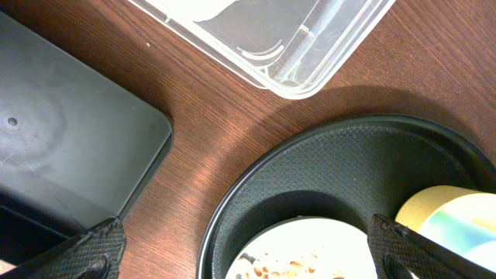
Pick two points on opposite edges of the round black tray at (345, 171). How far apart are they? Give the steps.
Real size: about 27.7 cm
Opposite edges: (210, 221), (466, 140)
Size in pixels = sqrt((466 - 210)^2 + (221 - 140)^2) = 269 px
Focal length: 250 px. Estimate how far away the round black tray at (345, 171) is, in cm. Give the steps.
Depth = focal length * real size / size in pixels = 250 * 27.7 / 269 = 25.7 cm
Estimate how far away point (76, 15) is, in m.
0.22
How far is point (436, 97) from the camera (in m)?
0.27
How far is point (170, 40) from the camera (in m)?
0.23
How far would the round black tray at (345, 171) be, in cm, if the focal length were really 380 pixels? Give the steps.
Depth = focal length * real size / size in pixels = 380 * 27.7 / 269 = 39.1 cm
